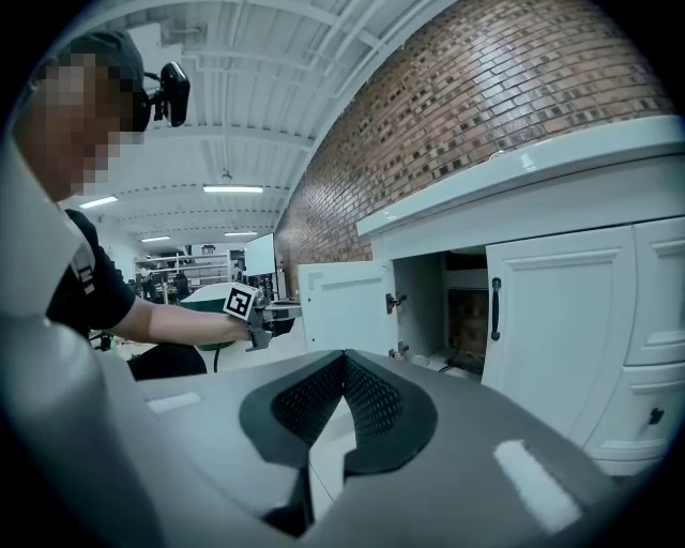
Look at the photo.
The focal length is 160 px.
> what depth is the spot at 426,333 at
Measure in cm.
I'd estimate 62.1 centimeters.
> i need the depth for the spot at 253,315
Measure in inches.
The camera is 12.6 inches from the spot at 253,315.
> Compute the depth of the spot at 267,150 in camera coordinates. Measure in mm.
2194 millimeters, roughly.
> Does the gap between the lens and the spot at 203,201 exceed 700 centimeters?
No
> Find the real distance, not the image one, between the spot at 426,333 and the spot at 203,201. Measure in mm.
Around 5027 millimeters, point to point.
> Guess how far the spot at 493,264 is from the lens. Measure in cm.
The camera is 24.8 centimeters from the spot at 493,264.
